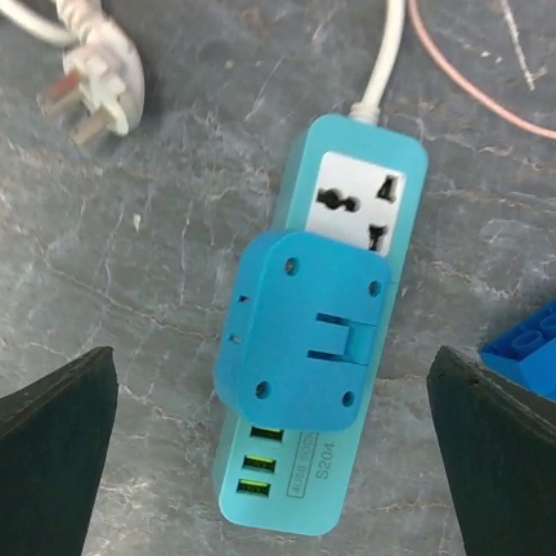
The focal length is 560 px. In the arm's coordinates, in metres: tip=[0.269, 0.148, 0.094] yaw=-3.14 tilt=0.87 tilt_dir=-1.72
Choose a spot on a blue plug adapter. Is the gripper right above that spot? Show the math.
Blue plug adapter: pixel (305, 312)
Going straight down, the gripper lands at: (258, 346)
Error right in the picture ≈ 0.016 m
Error up in the picture ≈ 0.011 m
Picture right, in the arm's axes = (cos(yaw), sin(yaw)) = (cos(-3.14), sin(-3.14)) = (-1.000, -0.002)
Picture up, in the arm's axes = (-sin(yaw), cos(yaw)) = (0.002, -1.000)
Move = error right * picture right + error up * picture up = 0.016 * (-1.000, -0.002) + 0.011 * (0.002, -1.000) = (-0.016, -0.011) m
Goal = tip + move = (0.269, 0.148) + (-0.016, -0.011) = (0.253, 0.137) m
Distance to move = sqrt((-0.016)^2 + (-0.011)^2) = 0.019 m
Lined up (within 0.02 m)? 0.019 < 0.02, so yes
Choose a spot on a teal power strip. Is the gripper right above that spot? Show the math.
Teal power strip: pixel (358, 165)
Going straight down, the gripper lands at: (258, 346)
Error right in the picture ≈ 0.042 m
Error up in the picture ≈ 0.064 m
Picture right, in the arm's axes = (cos(yaw), sin(yaw)) = (cos(-3.14), sin(-3.14)) = (-1.000, -0.002)
Picture up, in the arm's axes = (-sin(yaw), cos(yaw)) = (0.002, -1.000)
Move = error right * picture right + error up * picture up = 0.042 * (-1.000, -0.002) + 0.064 * (0.002, -1.000) = (-0.042, -0.064) m
Goal = tip + move = (0.269, 0.148) + (-0.042, -0.064) = (0.227, 0.084) m
Distance to move = sqrt((-0.042)^2 + (-0.064)^2) = 0.077 m
Lined up (within 0.02 m)? 0.077 >= 0.02, so no
